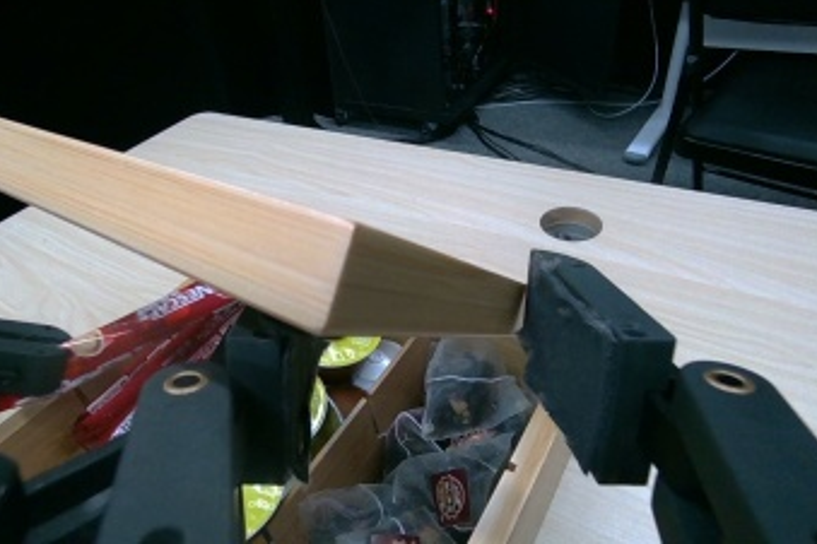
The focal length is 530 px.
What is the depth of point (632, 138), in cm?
179.1
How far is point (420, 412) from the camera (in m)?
0.249
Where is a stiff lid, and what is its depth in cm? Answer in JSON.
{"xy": [143, 225], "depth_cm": 7.3}
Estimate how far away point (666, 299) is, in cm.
36.2
